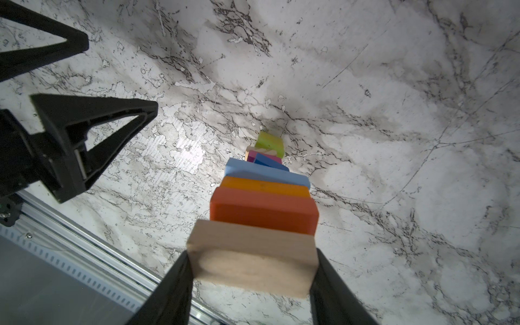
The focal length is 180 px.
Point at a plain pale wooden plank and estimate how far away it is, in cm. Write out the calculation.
Pixel: (253, 259)
Endpoints: (187, 247), (316, 268)
Size in pixels = sqrt((316 - 187)^2 + (268 - 247)^2) = 131 px
True size: about 5.8 cm
Depth = focal length * true size / size in pixels = 180 * 5.8 / 131 = 8.0 cm
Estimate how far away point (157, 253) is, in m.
0.31
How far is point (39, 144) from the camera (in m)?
0.10
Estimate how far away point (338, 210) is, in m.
0.25
